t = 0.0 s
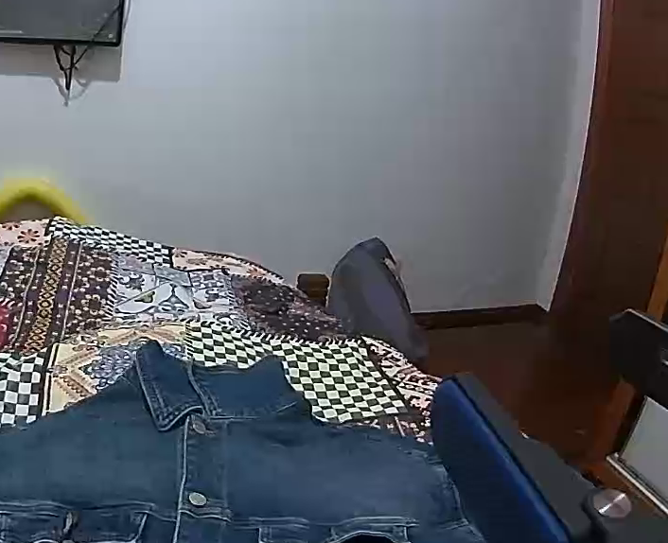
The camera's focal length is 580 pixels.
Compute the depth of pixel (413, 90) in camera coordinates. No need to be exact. 2.0 metres
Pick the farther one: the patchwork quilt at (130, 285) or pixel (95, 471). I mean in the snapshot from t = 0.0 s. The patchwork quilt at (130, 285)
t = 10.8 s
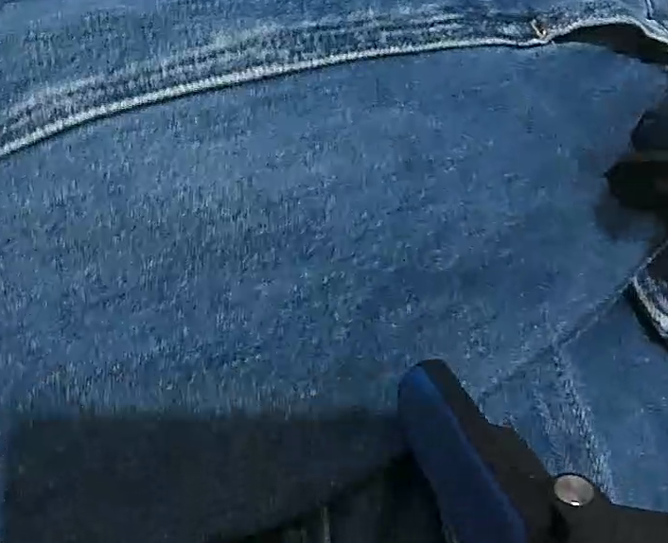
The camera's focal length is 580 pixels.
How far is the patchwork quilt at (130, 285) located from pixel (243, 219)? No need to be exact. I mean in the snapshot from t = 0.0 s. 1.0 metres
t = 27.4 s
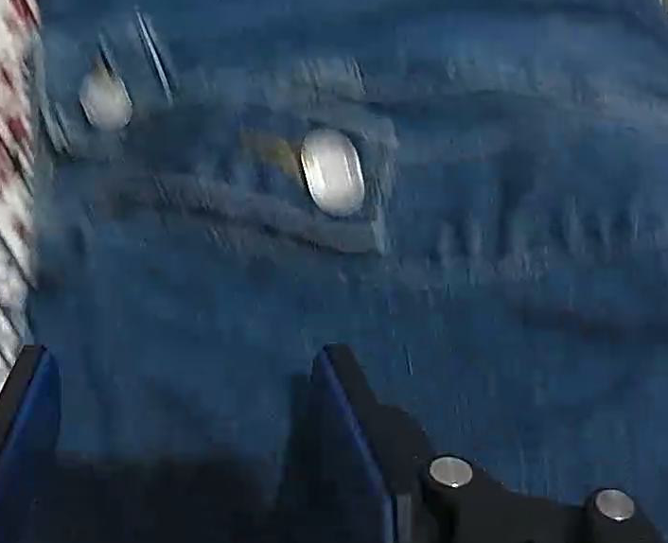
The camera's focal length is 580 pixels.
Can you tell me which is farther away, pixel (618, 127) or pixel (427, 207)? Pixel (618, 127)
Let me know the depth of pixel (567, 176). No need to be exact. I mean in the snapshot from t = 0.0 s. 2.4 metres
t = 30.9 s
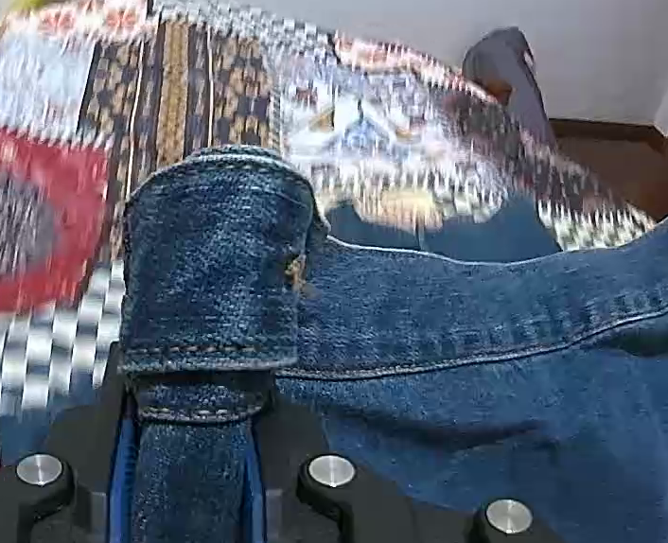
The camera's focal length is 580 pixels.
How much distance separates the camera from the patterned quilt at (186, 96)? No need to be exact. 0.5 metres
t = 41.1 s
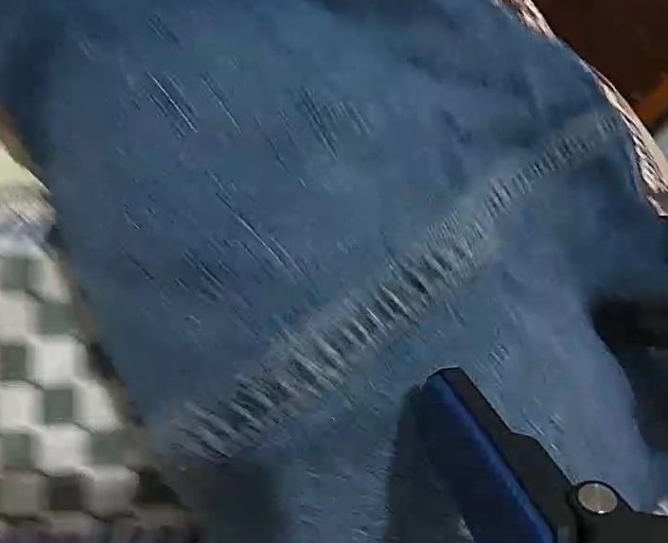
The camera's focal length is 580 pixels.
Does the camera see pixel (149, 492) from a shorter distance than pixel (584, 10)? Yes
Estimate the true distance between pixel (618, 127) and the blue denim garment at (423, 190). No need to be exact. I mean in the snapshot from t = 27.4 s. 0.1 metres
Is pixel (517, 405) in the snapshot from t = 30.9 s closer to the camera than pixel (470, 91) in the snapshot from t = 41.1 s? Yes
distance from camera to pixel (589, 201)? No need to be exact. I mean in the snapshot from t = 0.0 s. 2.3 metres
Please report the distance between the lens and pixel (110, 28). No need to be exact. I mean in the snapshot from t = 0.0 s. 1.4 metres
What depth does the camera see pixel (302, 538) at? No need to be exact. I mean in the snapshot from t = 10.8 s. 0.1 metres
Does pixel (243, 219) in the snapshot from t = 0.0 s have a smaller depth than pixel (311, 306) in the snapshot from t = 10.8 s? No
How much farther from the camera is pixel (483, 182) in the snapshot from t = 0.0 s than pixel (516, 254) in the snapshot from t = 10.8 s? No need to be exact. 2.1 metres
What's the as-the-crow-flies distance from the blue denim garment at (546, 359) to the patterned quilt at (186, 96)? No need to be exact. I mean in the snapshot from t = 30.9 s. 0.5 metres
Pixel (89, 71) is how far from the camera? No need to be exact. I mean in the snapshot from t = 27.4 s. 0.2 metres
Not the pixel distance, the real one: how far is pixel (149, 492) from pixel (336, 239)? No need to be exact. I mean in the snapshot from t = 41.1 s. 0.1 metres
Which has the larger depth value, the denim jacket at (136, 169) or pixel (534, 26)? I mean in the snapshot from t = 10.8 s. Pixel (534, 26)
